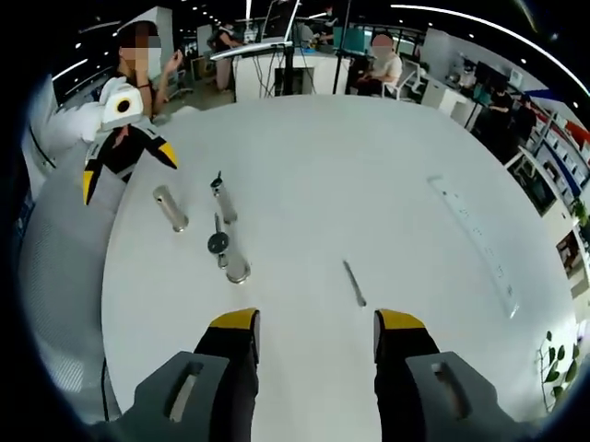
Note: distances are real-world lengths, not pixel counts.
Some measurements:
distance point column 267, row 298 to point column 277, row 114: 40.8 cm
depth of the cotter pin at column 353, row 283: 19.3 cm
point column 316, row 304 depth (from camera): 17.9 cm
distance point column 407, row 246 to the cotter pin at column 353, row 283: 9.0 cm
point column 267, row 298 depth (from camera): 17.9 cm
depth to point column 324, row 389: 13.0 cm
